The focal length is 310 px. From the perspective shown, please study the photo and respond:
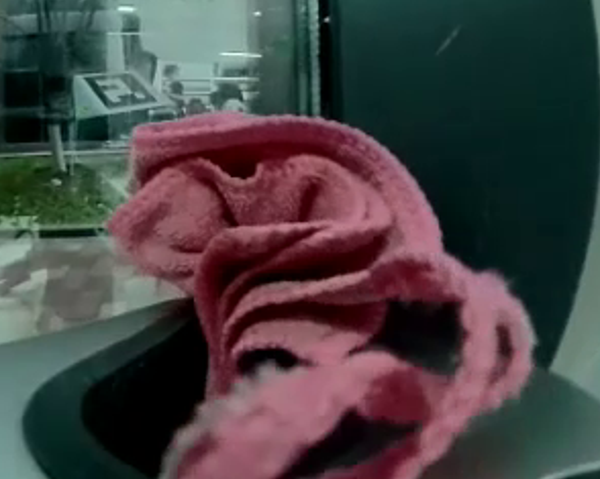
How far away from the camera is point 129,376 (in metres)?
0.073

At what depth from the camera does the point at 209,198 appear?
9.9cm

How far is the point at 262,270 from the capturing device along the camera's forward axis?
0.092 meters

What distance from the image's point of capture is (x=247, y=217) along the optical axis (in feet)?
0.326

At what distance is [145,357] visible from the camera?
7.8 centimetres

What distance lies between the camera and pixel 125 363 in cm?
7.0

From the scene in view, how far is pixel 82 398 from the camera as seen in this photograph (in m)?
0.057

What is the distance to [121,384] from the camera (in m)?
0.070

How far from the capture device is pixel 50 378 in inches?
2.13
